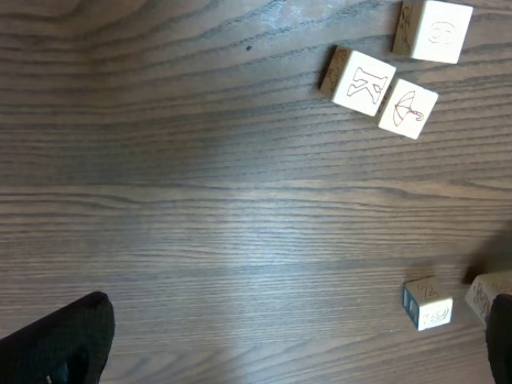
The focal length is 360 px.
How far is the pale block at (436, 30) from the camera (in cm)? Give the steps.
True span ≈ 3.8 cm
Edge pixels: (398, 23), (463, 36)
Apparent span = √((463 - 398)² + (36 - 23)²) = 66 px
Depth = focal length × true span / apparent span = 360 × 3.8 / 66 = 20.7 cm
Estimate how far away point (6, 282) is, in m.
0.244
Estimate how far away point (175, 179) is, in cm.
23.6
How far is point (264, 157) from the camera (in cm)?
24.1
